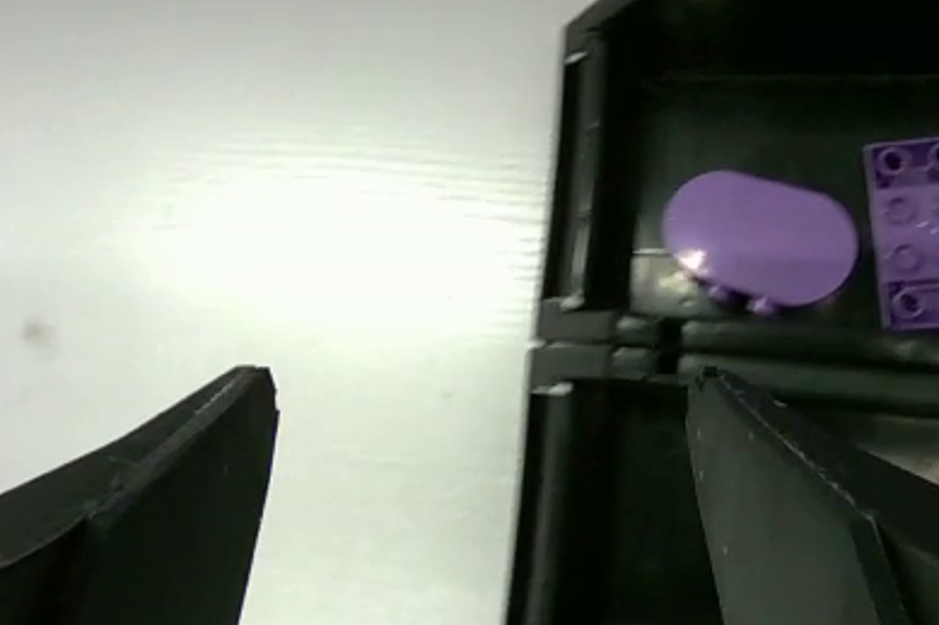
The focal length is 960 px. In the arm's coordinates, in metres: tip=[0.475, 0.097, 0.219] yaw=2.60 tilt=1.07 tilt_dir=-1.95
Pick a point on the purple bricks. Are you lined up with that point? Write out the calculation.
Purple bricks: at (925, 235)
Where the gripper would land if lowered vertically: (646, 419)
Offset right in the picture ≈ 0.095 m
Offset up in the picture ≈ 0.057 m
Picture right, in the arm's axes = (cos(yaw), sin(yaw)) = (cos(2.60), sin(2.60)) = (-0.857, 0.516)
Picture up, in the arm's axes = (-sin(yaw), cos(yaw)) = (-0.516, -0.857)
Move = offset right × picture right + offset up × picture up = 0.095 × (-0.857, 0.516) + 0.057 × (-0.516, -0.857) = (-0.111, 0.000) m
Target = tip + move = (0.475, 0.097) + (-0.111, 0.000) = (0.364, 0.097) m
Length of the move = √((-0.111)² + 0.000²) = 0.111 m
Lined up (within 0.02 m)? 0.111 ≥ 0.02, so no
